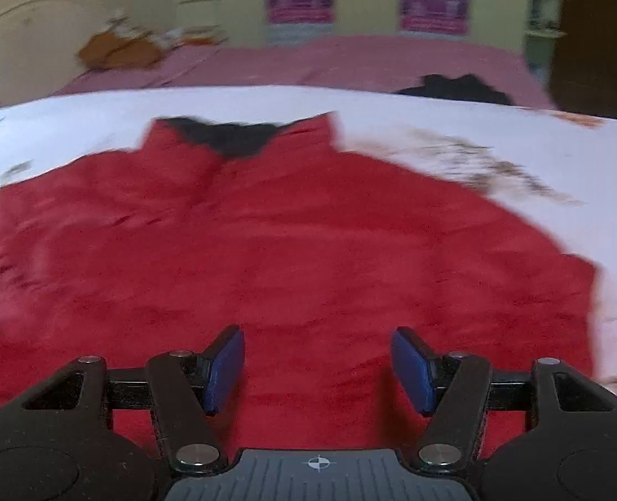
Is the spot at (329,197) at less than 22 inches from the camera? Yep.
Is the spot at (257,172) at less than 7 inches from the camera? Nope.
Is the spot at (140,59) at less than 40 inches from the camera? Nope.
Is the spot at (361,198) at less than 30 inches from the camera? Yep.
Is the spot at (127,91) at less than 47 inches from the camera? Yep.
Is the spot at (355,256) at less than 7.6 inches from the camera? Nope.
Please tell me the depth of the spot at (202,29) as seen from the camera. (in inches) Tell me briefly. Approximately 80.5 inches.
